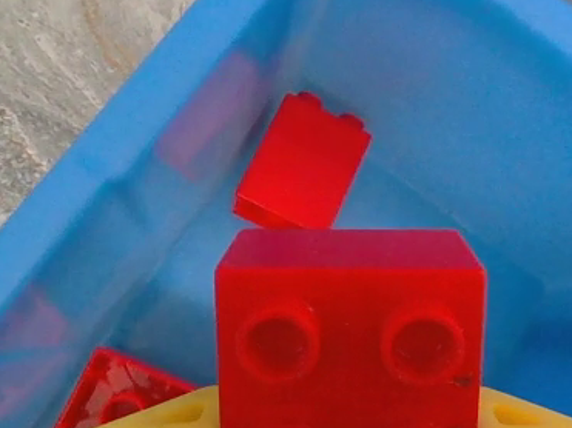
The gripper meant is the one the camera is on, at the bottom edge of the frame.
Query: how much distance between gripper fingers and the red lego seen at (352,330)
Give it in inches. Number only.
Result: 1.3
